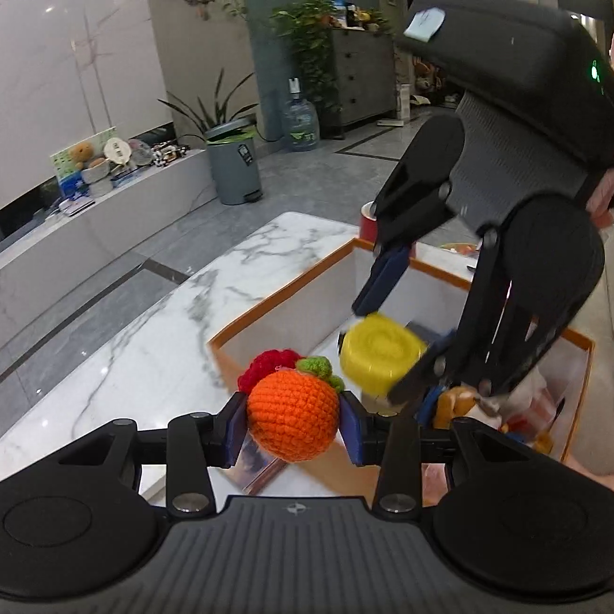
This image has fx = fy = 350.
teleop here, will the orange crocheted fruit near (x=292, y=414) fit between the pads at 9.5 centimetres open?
yes
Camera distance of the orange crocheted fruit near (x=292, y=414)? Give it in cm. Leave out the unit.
12.1
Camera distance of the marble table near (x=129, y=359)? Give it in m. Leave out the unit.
0.453
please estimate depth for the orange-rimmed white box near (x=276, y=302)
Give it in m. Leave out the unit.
0.347
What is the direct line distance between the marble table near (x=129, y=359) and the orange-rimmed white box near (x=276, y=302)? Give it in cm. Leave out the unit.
25.4
